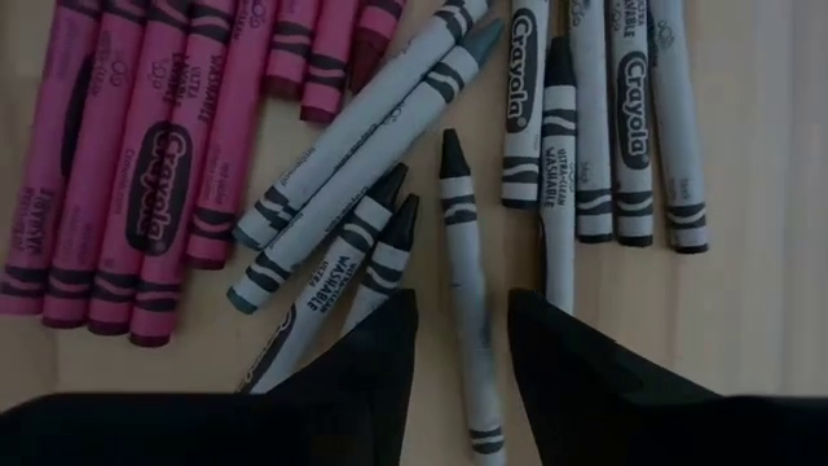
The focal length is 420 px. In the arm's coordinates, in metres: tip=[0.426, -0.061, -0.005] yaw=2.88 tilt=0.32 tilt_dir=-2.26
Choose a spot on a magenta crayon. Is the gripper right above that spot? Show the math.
Magenta crayon: at (153, 89)
Where the gripper would land: (458, 306)
Gap right in the picture ≈ -0.069 m
Gap up in the picture ≈ 0.051 m
Picture right, in the arm's axes = (cos(yaw), sin(yaw)) = (cos(2.88), sin(2.88)) = (-0.966, 0.259)
Picture up, in the arm's axes = (-sin(yaw), cos(yaw)) = (-0.259, -0.966)
Move = gap right × picture right + gap up × picture up = -0.069 × (-0.966, 0.259) + 0.051 × (-0.259, -0.966) = (0.053, -0.067) m
Goal = tip + move = (0.426, -0.061) + (0.053, -0.067) = (0.479, -0.128) m
Length of the move = √(0.053² + (-0.067)²) = 0.085 m
Lined up (within 0.02 m)? 0.085 ≥ 0.02, so no
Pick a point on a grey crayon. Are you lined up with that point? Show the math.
Grey crayon: at (674, 99)
Where the gripper would land: (458, 306)
Gap right in the picture ≈ 0.054 m
Gap up in the picture ≈ 0.054 m
Picture right, in the arm's axes = (cos(yaw), sin(yaw)) = (cos(2.88), sin(2.88)) = (-0.966, 0.259)
Picture up, in the arm's axes = (-sin(yaw), cos(yaw)) = (-0.259, -0.966)
Move = gap right × picture right + gap up × picture up = 0.054 × (-0.966, 0.259) + 0.054 × (-0.259, -0.966) = (-0.066, -0.038) m
Goal = tip + move = (0.426, -0.061) + (-0.066, -0.038) = (0.360, -0.099) m
Length of the move = √((-0.066)² + (-0.038)²) = 0.076 m
Lined up (within 0.02 m)? 0.076 ≥ 0.02, so no
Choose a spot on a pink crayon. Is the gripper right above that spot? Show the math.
Pink crayon: at (223, 176)
Where the gripper would land: (458, 306)
Gap right in the picture ≈ -0.055 m
Gap up in the picture ≈ 0.033 m
Picture right, in the arm's axes = (cos(yaw), sin(yaw)) = (cos(2.88), sin(2.88)) = (-0.966, 0.259)
Picture up, in the arm's axes = (-sin(yaw), cos(yaw)) = (-0.259, -0.966)
Move = gap right × picture right + gap up × picture up = -0.055 × (-0.966, 0.259) + 0.033 × (-0.259, -0.966) = (0.045, -0.046) m
Goal = tip + move = (0.426, -0.061) + (0.045, -0.046) = (0.471, -0.107) m
Length of the move = √(0.045² + (-0.046)²) = 0.064 m
Lined up (within 0.02 m)? 0.064 ≥ 0.02, so no
